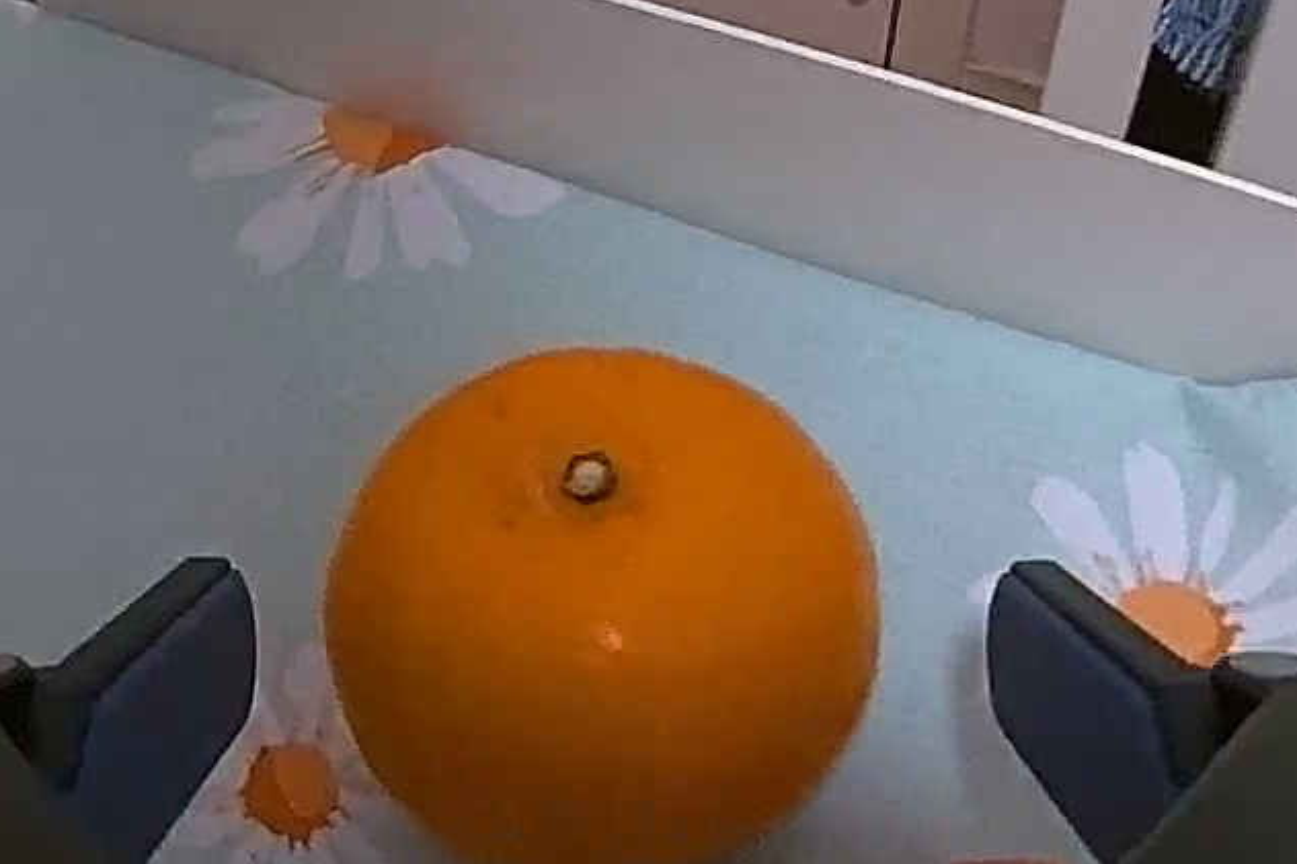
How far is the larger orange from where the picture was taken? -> 14.5 centimeters
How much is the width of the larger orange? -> 5.9 centimeters
